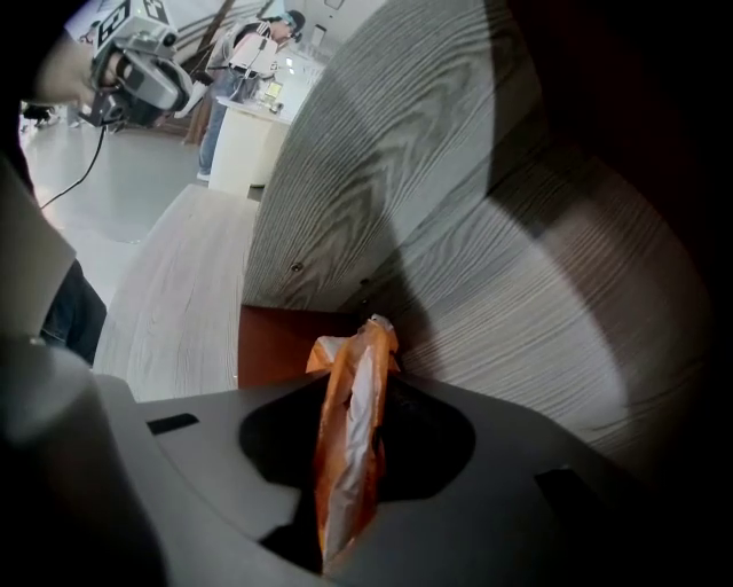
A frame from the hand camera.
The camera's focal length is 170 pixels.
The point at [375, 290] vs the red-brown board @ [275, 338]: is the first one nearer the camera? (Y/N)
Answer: N
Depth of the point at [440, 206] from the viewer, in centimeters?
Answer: That's 11.5 centimeters.
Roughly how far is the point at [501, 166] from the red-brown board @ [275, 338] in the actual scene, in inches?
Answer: roughly 9.0 inches
